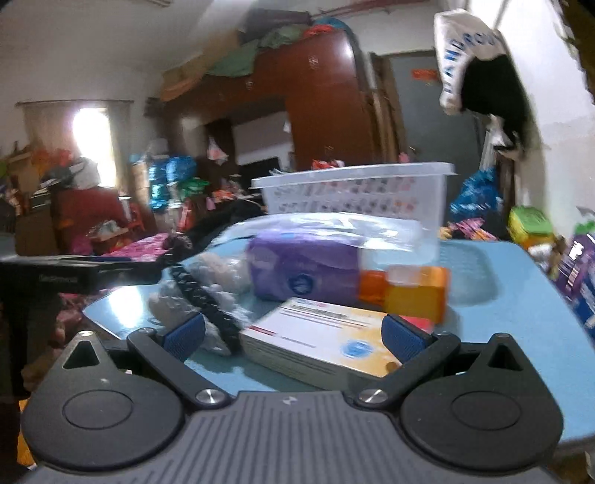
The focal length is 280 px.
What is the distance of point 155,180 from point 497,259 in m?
3.61

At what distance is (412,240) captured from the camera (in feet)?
0.74

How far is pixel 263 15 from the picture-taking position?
2328mm

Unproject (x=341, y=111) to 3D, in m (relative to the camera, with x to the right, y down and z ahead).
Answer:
(0.442, -1.281, 2.341)

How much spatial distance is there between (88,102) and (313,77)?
294.6 centimetres

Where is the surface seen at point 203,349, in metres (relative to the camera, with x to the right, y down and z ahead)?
(-0.078, 0.085, 0.220)

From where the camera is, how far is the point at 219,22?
2.57 meters

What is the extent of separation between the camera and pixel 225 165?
339.4cm

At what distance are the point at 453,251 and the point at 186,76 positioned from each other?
3.90 meters

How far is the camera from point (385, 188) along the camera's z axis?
1.031ft

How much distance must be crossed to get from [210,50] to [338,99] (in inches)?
74.94

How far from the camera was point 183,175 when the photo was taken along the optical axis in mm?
3057

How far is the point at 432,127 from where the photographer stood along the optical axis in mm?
2257

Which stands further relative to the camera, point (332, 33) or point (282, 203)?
point (332, 33)

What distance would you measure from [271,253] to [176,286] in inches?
3.85

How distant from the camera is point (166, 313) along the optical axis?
0.23m

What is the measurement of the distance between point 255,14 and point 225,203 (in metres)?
2.38

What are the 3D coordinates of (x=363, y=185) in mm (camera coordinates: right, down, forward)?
(85, -78, 325)

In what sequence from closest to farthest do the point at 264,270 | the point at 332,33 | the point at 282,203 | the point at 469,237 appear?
the point at 264,270 → the point at 282,203 → the point at 469,237 → the point at 332,33

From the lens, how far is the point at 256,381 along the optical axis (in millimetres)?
178

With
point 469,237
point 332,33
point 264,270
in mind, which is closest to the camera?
point 264,270

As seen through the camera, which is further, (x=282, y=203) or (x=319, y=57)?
(x=319, y=57)

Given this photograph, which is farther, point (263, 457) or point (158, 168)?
point (158, 168)
